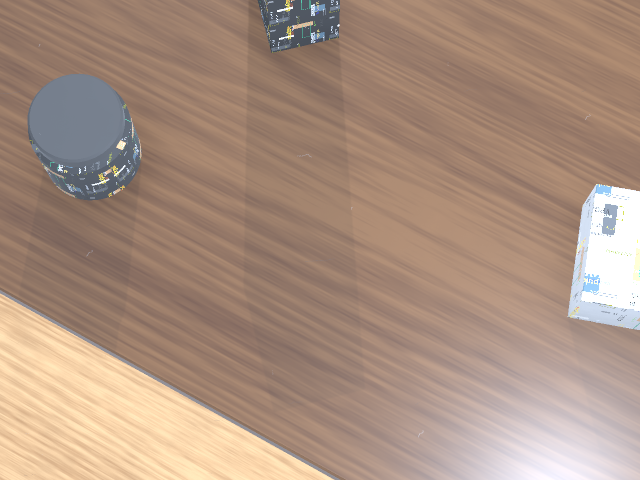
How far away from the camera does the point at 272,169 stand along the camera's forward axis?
3.707 ft

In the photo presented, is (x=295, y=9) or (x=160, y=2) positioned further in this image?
(x=160, y=2)

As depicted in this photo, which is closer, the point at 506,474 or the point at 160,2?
the point at 506,474

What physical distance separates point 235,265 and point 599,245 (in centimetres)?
31.3

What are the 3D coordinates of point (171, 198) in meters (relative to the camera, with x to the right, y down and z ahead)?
(-0.132, -0.037, 1.122)

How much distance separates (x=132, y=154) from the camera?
1.089 meters

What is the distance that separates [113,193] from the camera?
3.651 feet

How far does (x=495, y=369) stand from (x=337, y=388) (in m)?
0.136

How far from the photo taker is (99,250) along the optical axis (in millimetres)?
1108

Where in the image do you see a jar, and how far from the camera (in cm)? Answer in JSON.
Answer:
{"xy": [84, 136], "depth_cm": 103.7}

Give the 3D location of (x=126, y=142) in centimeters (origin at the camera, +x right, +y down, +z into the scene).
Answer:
(-16.3, -8.2, 105.7)

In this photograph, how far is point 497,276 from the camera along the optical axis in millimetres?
1102

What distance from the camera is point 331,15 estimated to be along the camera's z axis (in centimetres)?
111.9

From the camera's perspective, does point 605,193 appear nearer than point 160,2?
Yes

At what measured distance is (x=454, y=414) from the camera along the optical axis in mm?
1067

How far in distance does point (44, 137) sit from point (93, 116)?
0.143 ft

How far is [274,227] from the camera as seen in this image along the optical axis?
43.87 inches

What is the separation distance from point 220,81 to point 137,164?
0.112 m
